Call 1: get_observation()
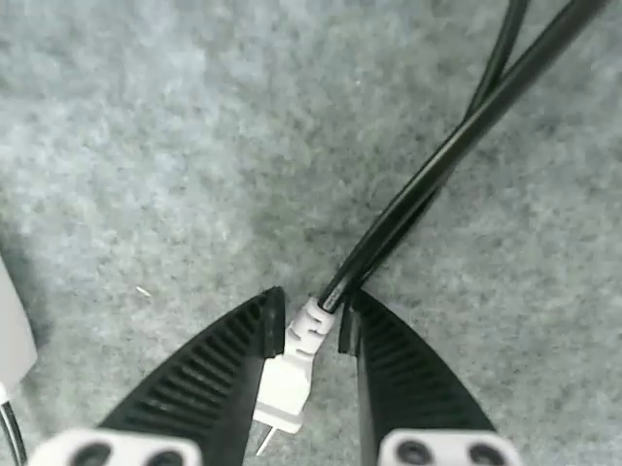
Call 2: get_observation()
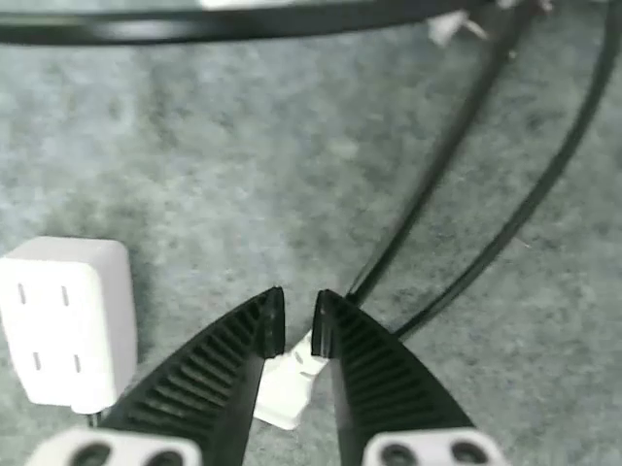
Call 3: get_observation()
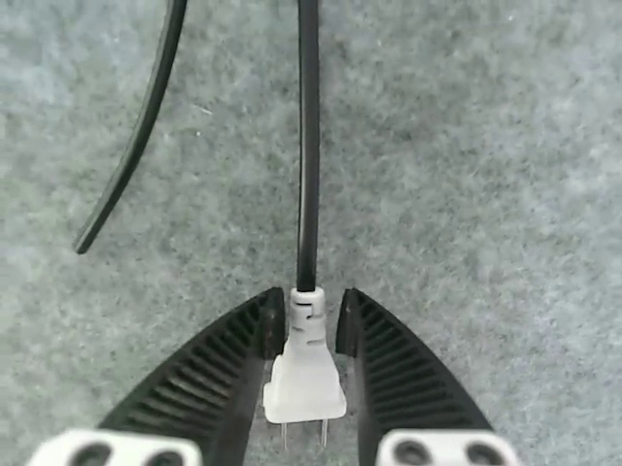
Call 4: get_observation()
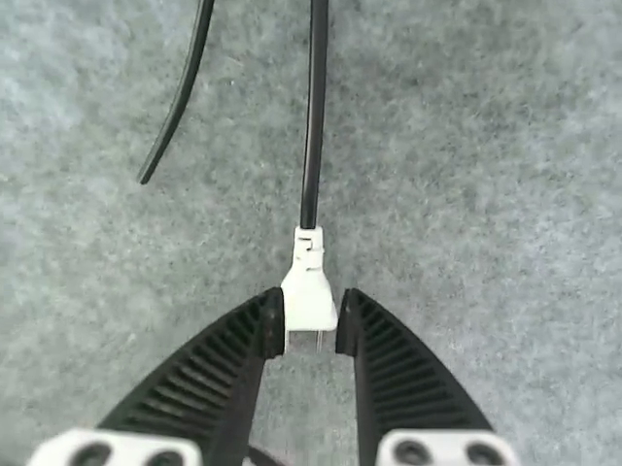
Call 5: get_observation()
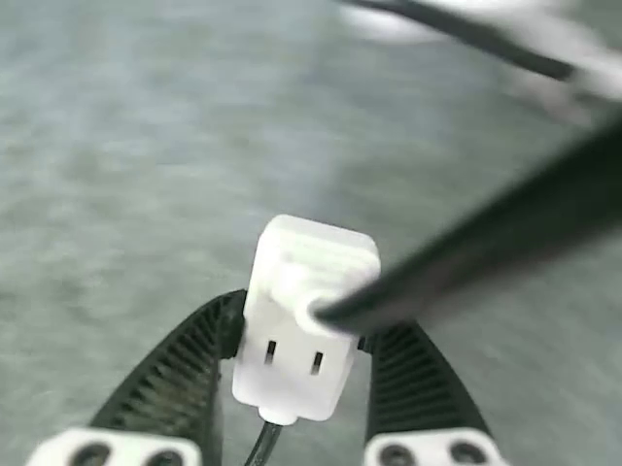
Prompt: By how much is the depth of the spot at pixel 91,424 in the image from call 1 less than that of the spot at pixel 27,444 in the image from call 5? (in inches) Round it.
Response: 1 inch

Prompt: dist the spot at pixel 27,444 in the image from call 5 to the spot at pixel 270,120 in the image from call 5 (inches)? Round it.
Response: 6 inches

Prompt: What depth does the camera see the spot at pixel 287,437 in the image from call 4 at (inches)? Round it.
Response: 8 inches

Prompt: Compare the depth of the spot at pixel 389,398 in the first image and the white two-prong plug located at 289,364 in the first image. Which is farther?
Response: the white two-prong plug located at 289,364 in the first image

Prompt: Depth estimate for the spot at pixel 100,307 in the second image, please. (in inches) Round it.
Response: 5 inches

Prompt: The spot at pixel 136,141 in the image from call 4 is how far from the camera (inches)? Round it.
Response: 6 inches

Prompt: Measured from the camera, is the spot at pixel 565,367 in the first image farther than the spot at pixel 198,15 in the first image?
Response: yes

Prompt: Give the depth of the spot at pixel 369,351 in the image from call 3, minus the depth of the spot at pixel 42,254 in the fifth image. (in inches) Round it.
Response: -2 inches

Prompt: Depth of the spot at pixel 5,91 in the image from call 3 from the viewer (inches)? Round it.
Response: 5 inches

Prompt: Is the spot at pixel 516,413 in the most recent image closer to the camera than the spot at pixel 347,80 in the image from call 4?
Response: no

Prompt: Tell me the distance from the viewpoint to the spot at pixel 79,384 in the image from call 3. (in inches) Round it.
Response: 5 inches

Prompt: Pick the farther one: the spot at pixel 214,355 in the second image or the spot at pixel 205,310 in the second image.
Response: the spot at pixel 205,310 in the second image

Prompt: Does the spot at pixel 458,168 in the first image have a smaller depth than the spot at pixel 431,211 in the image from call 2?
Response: yes

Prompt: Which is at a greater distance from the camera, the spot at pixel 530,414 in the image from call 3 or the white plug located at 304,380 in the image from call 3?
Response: the spot at pixel 530,414 in the image from call 3

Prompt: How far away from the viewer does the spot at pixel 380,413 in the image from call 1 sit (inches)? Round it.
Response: 3 inches

